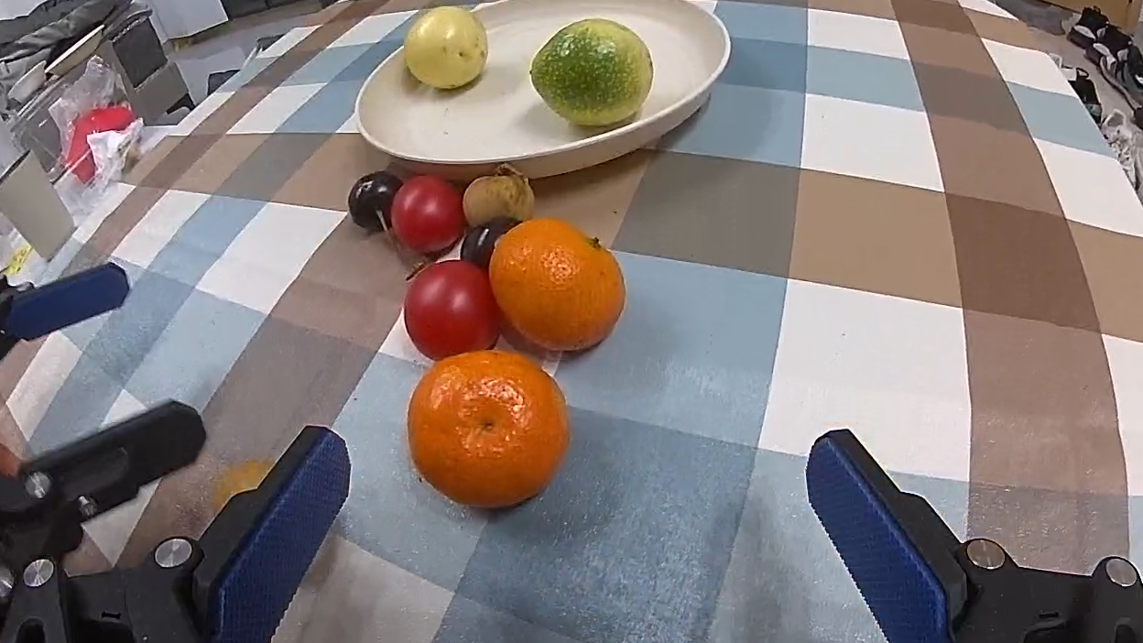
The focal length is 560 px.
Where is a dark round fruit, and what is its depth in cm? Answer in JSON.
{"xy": [369, 201], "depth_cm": 22.4}
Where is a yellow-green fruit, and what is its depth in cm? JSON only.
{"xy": [446, 49], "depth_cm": 27.7}
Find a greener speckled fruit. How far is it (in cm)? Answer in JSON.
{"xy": [593, 69], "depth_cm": 22.1}
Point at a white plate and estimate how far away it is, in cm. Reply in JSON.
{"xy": [466, 131], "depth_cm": 27.4}
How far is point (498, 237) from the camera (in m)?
0.18
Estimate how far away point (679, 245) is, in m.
0.20
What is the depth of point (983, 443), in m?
0.13
